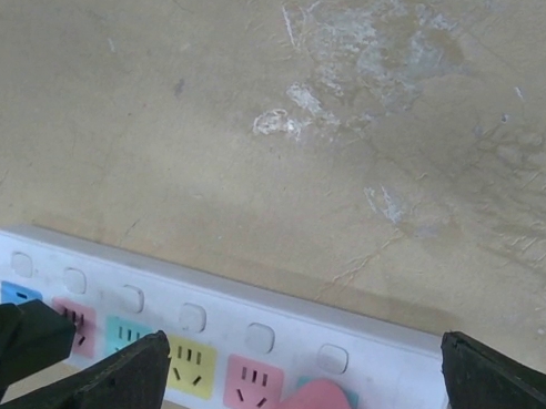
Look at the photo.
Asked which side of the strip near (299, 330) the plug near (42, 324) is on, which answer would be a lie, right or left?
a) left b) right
b
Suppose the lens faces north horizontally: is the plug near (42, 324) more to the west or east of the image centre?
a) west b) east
a
